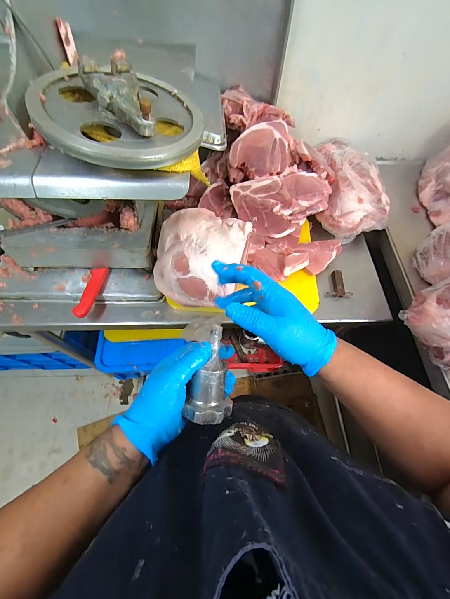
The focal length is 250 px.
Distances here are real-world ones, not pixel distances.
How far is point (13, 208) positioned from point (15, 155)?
0.339m

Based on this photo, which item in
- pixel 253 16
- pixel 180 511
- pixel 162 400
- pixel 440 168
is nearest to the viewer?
pixel 180 511

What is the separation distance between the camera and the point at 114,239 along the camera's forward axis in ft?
1.964

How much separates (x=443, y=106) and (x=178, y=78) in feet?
2.733

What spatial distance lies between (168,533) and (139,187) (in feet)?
1.181

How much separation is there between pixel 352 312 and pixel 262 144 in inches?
19.46

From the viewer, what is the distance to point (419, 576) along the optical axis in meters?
0.144

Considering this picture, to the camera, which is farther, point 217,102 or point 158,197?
point 217,102

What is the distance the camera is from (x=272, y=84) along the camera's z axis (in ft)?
2.282

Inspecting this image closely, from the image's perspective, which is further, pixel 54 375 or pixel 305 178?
pixel 54 375

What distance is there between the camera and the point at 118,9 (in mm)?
583

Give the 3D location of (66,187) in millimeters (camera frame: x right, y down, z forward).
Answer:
(-199, -140, 320)

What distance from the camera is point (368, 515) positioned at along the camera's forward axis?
182mm

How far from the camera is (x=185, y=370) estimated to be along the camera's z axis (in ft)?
0.965

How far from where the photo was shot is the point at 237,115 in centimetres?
66.8

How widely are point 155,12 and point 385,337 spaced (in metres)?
0.993

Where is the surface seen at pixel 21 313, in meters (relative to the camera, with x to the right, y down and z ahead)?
(-0.508, 0.036, 0.634)

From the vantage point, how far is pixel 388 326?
68.5cm

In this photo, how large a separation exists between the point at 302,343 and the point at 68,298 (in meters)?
0.621

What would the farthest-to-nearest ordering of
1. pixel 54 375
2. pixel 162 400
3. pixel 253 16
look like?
pixel 54 375, pixel 253 16, pixel 162 400

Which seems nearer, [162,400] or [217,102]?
[162,400]

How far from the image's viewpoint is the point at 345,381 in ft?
0.886

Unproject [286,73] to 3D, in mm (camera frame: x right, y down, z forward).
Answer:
(166, -603, 685)
